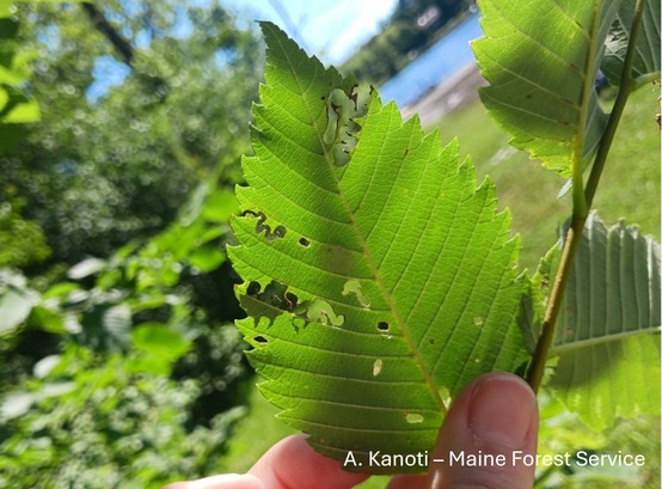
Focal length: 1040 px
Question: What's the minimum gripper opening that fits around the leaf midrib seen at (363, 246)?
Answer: 0.001 meters

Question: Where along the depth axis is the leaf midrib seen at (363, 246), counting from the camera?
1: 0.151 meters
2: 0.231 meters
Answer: 2

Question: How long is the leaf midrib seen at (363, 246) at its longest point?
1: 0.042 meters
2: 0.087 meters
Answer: 2

